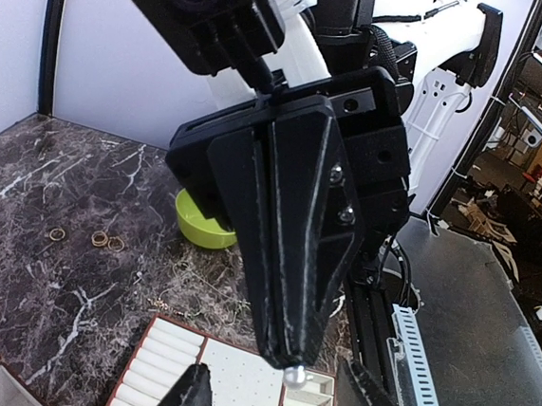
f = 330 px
- Taking depth into account, what's the distance between the point at (249, 249) and the point at (330, 104)?
- 6.0 cm
- Is the point at (4, 166) further away from the camera than the point at (375, 43)?
- yes
- In this image, is the point at (249, 249) over 20 cm away from the camera?
- no
- Guess how far the point at (330, 104) is from the lens.
- 11.4 cm
- Tell me if the point at (529, 320) is nearer to the camera than 30 cm.
- no
- Estimate how far from the lens the point at (512, 223) is.
- 285.9 cm
- Give me the range from the camera to the point at (108, 74).
- 63.5 cm
